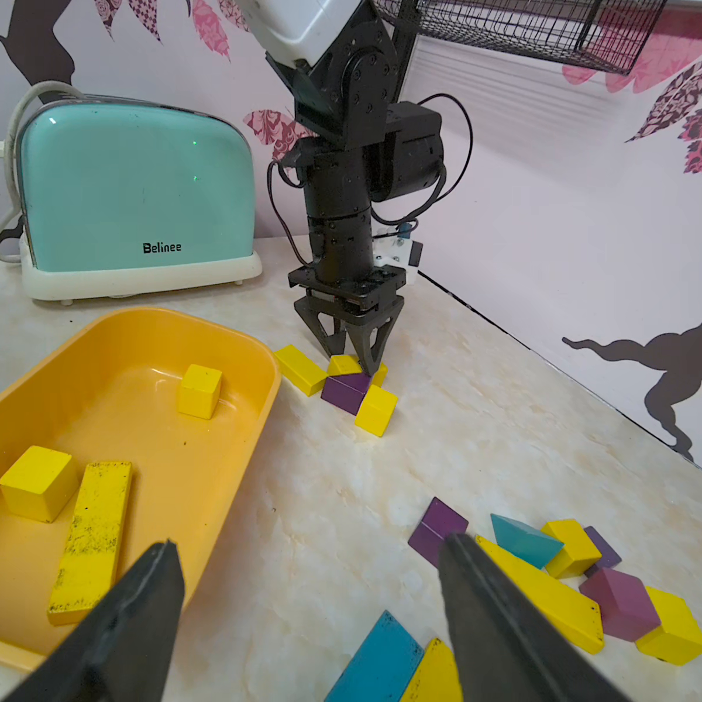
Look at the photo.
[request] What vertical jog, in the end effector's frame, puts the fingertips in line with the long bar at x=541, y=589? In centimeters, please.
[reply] The up/down move of the end effector in its own frame that lines it up with the long bar at x=541, y=589 is 19.2 cm down.
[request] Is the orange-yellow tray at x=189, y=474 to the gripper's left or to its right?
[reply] Left, that's it.
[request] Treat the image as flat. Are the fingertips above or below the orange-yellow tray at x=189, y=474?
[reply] In the image, the fingertips are below the orange-yellow tray at x=189, y=474.
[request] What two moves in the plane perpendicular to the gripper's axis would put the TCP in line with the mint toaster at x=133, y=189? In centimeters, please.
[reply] In the gripper's own frame, pointing the fingers straight at the mint toaster at x=133, y=189 calls for a shift of 18.9 cm left and 3.3 cm up.
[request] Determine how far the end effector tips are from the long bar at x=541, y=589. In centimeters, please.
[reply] Distance is 28.0 cm.
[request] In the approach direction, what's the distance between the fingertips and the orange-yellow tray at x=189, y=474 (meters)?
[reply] Estimated 0.167 m.
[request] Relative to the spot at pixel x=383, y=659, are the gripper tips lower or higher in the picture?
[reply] In the picture, the gripper tips appear higher than the spot at pixel x=383, y=659.
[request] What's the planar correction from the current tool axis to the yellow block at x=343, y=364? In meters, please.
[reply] It's 0.032 m right and 0.122 m down in the gripper's frame.
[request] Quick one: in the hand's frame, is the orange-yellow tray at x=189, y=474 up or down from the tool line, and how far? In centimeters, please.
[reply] Shift 13.8 cm down.
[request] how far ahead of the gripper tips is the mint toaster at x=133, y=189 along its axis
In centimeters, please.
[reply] Looks like 37.0 cm.
